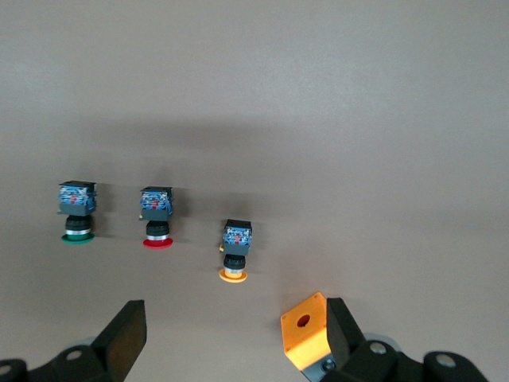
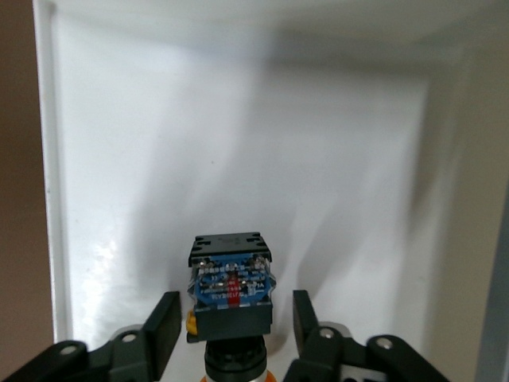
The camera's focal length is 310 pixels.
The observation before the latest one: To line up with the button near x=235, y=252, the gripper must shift left.
